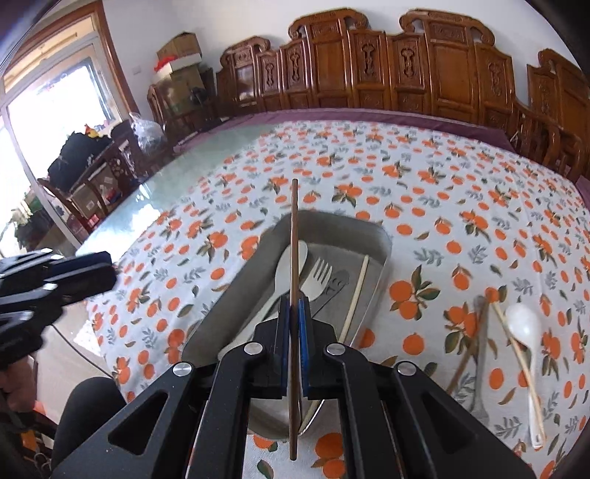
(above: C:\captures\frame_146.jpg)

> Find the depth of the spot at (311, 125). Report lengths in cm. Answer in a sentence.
The spot at (311, 125) sits 63.0 cm from the camera.
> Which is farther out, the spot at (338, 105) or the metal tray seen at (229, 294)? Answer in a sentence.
For the spot at (338, 105) versus the metal tray seen at (229, 294), the deeper object is the spot at (338, 105).
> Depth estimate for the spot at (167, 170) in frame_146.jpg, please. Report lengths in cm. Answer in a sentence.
The distance between the camera and the spot at (167, 170) in frame_146.jpg comes out to 70.6 cm.
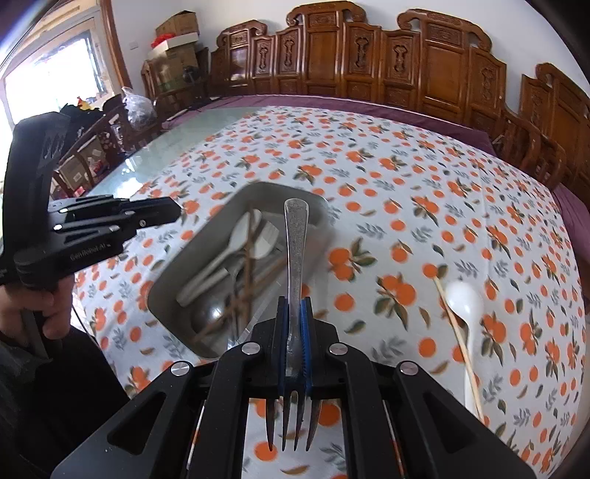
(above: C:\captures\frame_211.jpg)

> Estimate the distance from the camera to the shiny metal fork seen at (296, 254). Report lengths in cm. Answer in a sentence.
The shiny metal fork seen at (296, 254) lies at roughly 14.2 cm from the camera.
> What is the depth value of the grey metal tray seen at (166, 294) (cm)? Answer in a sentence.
The range from the camera to the grey metal tray seen at (166, 294) is 21.8 cm.
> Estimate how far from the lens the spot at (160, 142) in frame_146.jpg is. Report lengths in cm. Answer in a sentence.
The camera sees the spot at (160, 142) in frame_146.jpg at a depth of 146.9 cm.
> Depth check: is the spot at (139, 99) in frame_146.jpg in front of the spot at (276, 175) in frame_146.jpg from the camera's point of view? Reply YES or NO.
NO
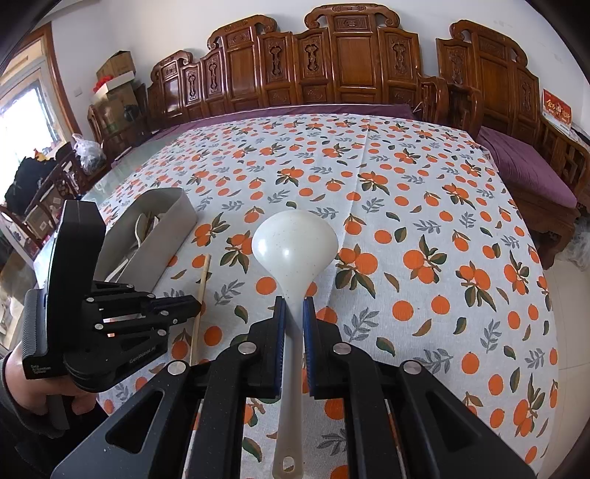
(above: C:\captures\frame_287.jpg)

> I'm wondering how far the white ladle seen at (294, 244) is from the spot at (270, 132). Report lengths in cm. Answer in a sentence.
The distance of the spot at (270, 132) from the white ladle seen at (294, 244) is about 50.8 cm.
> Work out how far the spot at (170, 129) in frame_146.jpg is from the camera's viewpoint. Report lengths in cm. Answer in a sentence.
Relative to the camera, the spot at (170, 129) in frame_146.jpg sits at a depth of 138.2 cm.
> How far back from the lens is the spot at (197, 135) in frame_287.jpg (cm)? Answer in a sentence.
The range from the camera to the spot at (197, 135) in frame_287.jpg is 67.6 cm.
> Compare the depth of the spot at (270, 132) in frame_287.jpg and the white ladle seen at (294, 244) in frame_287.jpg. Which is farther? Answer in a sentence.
Comparing the spot at (270, 132) in frame_287.jpg with the white ladle seen at (294, 244) in frame_287.jpg, the object at greater depth is the spot at (270, 132) in frame_287.jpg.
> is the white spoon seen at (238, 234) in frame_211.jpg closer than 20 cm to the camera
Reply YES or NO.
NO
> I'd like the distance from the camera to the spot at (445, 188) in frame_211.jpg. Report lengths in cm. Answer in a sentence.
The camera depth at the spot at (445, 188) in frame_211.jpg is 32.8 cm.
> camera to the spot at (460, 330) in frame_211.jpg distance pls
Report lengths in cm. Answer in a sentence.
Seen from the camera, the spot at (460, 330) in frame_211.jpg lies at a depth of 18.4 cm.
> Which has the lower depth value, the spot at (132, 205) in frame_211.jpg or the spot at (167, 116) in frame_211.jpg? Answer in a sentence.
The spot at (132, 205) in frame_211.jpg and the spot at (167, 116) in frame_211.jpg differ in depth, and the closer of them is the spot at (132, 205) in frame_211.jpg.
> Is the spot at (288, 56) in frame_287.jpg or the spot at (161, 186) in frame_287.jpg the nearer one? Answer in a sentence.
Of the spot at (288, 56) in frame_287.jpg and the spot at (161, 186) in frame_287.jpg, the shallower in depth is the spot at (161, 186) in frame_287.jpg.
